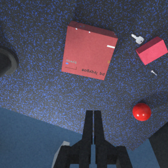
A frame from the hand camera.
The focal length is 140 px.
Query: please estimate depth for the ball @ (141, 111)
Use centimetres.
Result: Depth: 48.0 cm.
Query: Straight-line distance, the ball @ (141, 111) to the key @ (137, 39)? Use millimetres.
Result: Straight line: 249 mm.
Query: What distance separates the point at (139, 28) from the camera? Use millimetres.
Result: Around 387 mm.
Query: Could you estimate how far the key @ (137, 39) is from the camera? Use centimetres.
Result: 40.0 cm, roughly.
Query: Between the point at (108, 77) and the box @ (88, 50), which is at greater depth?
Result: The point at (108, 77), by depth.
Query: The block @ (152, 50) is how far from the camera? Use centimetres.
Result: About 38.0 cm.
